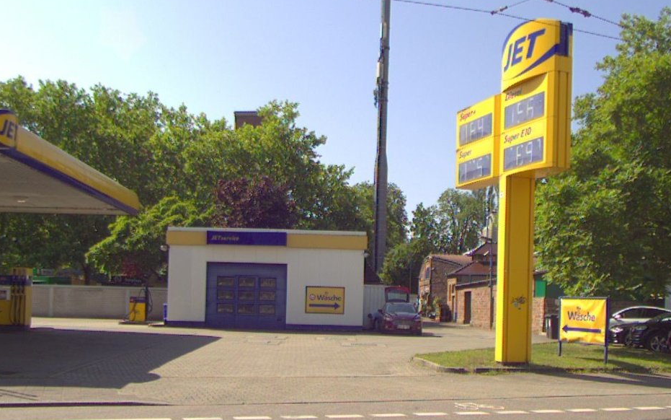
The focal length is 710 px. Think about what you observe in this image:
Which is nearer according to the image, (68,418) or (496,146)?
(68,418)

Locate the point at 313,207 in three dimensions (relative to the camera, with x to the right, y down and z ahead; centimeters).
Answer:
(-179, -14, 5749)

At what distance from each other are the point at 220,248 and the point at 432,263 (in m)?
41.7

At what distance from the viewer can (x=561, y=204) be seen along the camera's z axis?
22638 mm

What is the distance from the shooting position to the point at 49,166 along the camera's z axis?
20236mm

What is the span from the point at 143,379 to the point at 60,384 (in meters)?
1.49

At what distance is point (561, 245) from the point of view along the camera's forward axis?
22.6 m

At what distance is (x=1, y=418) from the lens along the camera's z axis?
27.3 feet

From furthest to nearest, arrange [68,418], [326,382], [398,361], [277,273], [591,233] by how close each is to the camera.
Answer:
[277,273] > [591,233] > [398,361] > [326,382] > [68,418]

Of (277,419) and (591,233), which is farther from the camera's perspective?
(591,233)

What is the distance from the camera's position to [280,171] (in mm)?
49145

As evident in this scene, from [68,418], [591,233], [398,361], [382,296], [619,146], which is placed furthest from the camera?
[382,296]

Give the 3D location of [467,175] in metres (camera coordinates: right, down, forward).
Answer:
(3.53, -0.86, 19.52)

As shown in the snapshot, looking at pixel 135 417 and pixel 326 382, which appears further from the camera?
pixel 326 382

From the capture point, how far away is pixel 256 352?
61.5 ft

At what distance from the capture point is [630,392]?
43.1ft

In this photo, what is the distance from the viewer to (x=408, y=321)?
31532 millimetres

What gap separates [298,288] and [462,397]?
844 inches

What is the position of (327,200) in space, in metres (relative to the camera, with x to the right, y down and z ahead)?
(-0.69, -0.61, 57.57)

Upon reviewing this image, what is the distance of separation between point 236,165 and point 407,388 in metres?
42.9

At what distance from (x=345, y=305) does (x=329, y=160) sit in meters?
27.7

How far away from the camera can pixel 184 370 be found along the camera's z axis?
1392 centimetres

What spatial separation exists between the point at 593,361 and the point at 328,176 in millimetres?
41309
